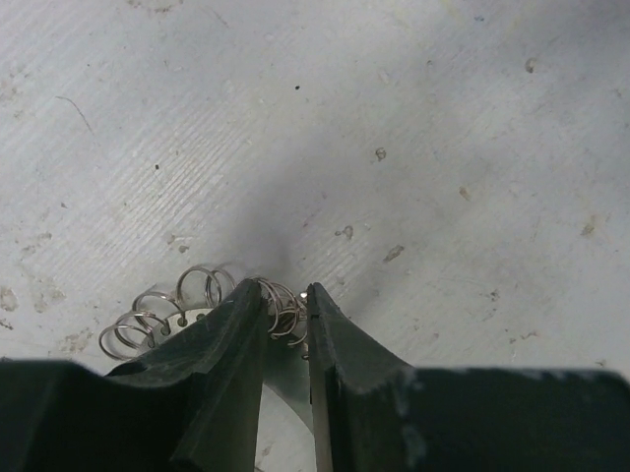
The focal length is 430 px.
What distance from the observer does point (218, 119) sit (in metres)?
0.175

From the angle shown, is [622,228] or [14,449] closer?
[14,449]

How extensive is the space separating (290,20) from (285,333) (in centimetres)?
13.3

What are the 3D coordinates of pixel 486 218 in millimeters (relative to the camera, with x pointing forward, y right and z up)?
(199, 79, 8)

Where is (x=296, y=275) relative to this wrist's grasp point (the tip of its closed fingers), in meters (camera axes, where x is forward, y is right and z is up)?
(0.040, 0.003, 0.001)

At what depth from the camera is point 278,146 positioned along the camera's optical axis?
0.180 meters

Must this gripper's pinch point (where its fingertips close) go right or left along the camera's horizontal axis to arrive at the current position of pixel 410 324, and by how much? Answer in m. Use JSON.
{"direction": "right", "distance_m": 0.056}

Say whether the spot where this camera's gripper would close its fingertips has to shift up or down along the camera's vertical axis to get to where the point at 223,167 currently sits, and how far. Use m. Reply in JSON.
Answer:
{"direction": "up", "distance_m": 0.047}

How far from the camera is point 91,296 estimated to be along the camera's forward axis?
0.177 meters

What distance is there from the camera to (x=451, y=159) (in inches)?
7.58

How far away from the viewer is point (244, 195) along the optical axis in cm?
18.1

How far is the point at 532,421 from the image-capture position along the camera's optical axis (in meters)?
0.031

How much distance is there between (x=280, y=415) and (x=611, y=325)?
0.170 meters

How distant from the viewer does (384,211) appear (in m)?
0.191

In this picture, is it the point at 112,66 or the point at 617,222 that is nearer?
the point at 112,66

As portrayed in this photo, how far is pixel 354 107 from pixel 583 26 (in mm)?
110

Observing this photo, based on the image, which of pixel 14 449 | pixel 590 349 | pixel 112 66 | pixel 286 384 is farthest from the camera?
pixel 590 349

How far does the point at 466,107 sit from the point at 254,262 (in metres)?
0.115

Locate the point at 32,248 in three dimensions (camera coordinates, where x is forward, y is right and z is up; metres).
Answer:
(0.171, -0.117, -0.005)

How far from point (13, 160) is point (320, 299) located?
139 millimetres

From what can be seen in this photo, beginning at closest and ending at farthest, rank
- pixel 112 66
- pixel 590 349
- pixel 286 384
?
pixel 112 66 < pixel 286 384 < pixel 590 349

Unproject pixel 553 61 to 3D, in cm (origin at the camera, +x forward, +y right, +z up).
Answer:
(19.3, 10.6, 7.8)

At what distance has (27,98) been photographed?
16.3cm

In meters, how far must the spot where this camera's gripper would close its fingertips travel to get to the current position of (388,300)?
0.066

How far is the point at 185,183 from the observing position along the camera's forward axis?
0.580 ft

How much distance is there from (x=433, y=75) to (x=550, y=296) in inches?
4.69

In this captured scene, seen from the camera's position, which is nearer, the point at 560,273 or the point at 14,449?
the point at 14,449
